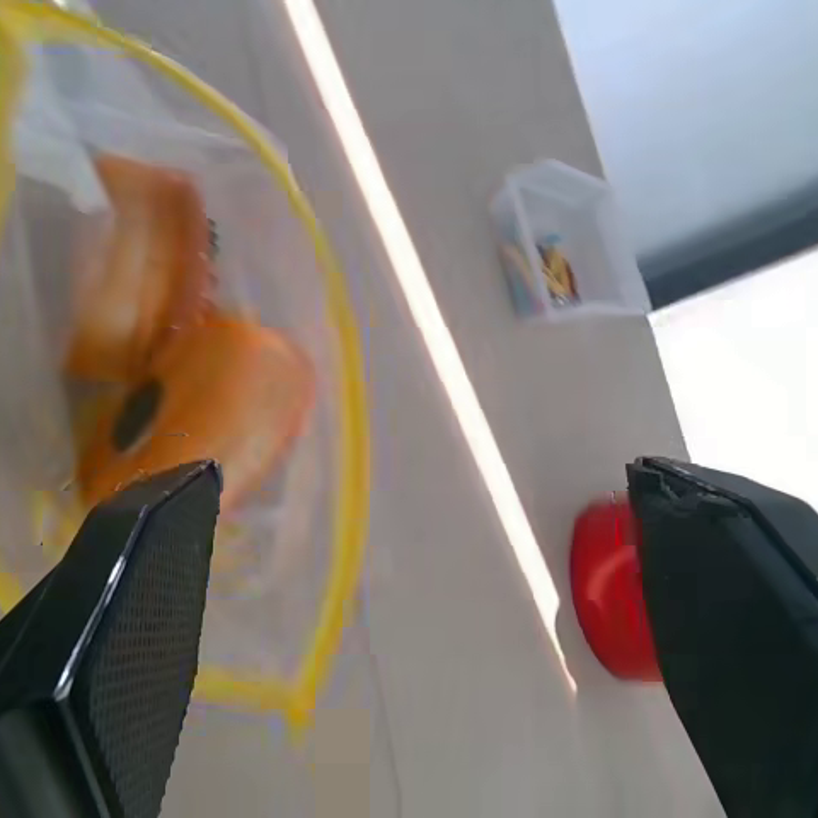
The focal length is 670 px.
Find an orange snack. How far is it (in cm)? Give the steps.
Location: (152, 280)
Opposite edges: (130, 379), (162, 168)
Size in the image = √((162 - 130)² + (379 - 168)²) = 213 px
Real size ≈ 7.3 cm
Distance = focal length · real size / size in the image = 670 · 7.3 / 213 = 23.0 cm
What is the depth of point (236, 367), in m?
0.210
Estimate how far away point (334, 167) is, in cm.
35.9
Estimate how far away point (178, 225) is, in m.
0.225
